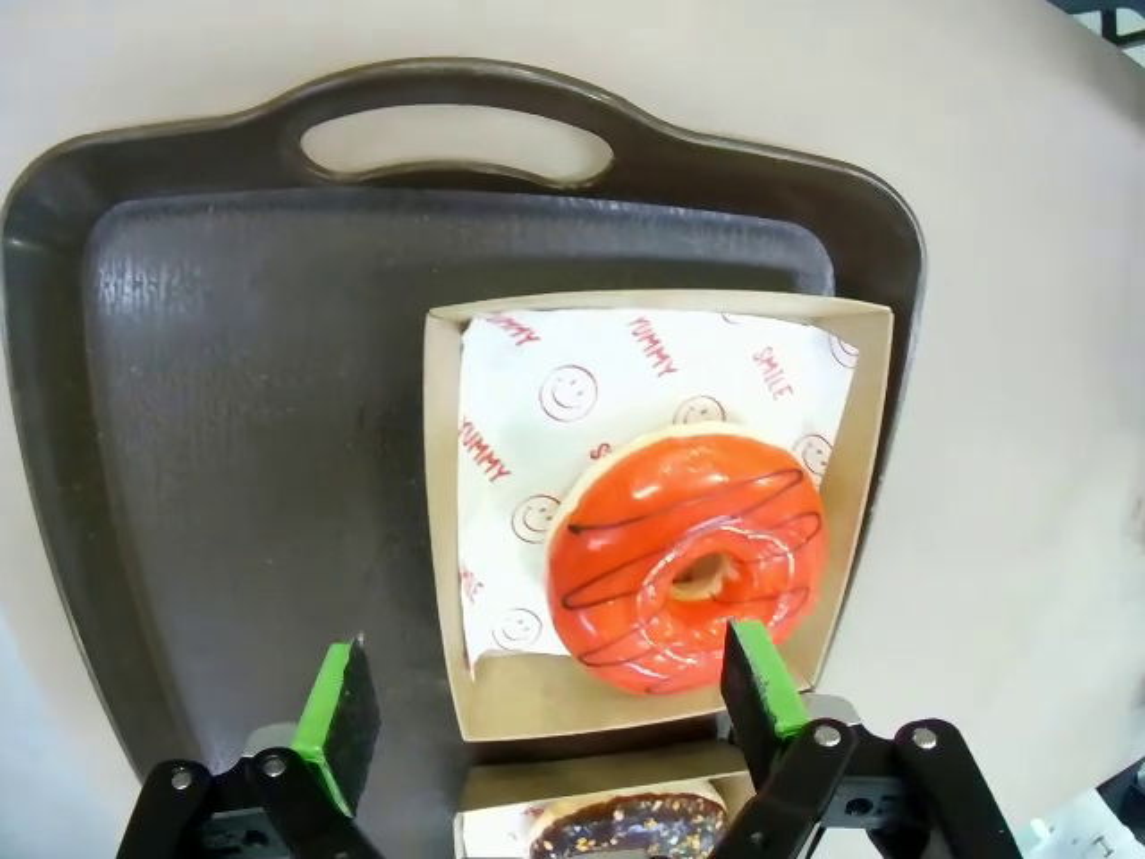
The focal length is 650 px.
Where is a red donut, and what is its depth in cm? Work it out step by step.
Position in the image: (689, 561)
Edge pixels: (560, 640), (807, 475)
Apparent span = √((807 − 560)² + (640 − 475)²) = 297 px
Physical span ≈ 8.9 cm
Depth = focal length × physical span ÷ apparent span = 650 × 8.9 ÷ 297 = 19.5 cm
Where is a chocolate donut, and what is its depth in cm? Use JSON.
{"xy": [627, 829], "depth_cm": 23.9}
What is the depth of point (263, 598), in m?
0.21
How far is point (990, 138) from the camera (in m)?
0.20
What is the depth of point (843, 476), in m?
0.19
